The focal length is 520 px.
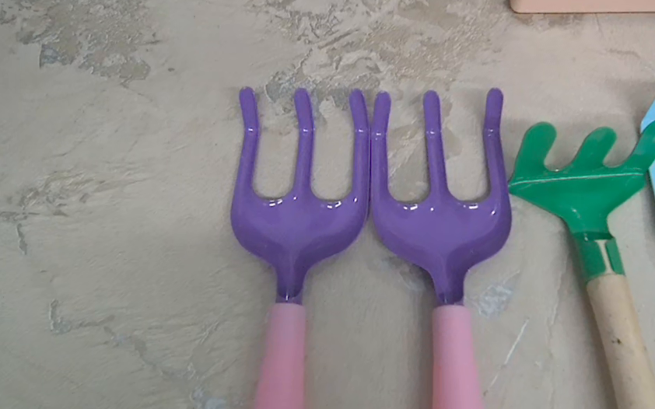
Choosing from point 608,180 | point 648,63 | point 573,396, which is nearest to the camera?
point 573,396

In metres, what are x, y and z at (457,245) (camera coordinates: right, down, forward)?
(0.065, 0.019, 0.254)

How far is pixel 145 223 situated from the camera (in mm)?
290

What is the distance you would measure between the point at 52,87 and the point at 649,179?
35.0 centimetres

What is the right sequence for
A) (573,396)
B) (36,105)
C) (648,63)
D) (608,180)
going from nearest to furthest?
1. (573,396)
2. (608,180)
3. (648,63)
4. (36,105)

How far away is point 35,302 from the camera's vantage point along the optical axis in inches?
11.04

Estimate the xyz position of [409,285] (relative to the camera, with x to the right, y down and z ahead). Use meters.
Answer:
(0.041, 0.038, 0.257)

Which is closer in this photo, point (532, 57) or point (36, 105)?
point (532, 57)

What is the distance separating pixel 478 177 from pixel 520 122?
42 mm

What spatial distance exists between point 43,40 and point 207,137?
136 mm

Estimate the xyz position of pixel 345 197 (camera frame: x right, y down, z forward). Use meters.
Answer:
(0.010, -0.004, 0.278)

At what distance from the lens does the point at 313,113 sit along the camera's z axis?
12.01 inches

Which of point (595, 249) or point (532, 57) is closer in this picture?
point (595, 249)

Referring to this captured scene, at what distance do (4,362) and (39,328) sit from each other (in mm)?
20

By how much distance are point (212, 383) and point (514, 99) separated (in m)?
0.214

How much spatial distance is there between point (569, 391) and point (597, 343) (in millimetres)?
26

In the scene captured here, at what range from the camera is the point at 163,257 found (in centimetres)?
28.1

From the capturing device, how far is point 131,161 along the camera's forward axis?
1.010 ft

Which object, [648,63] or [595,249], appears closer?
[595,249]

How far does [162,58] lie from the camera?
1.101 ft

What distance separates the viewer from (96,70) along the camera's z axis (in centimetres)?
33.8

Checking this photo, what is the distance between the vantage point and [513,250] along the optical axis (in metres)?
0.257

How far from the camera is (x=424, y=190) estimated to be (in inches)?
10.87
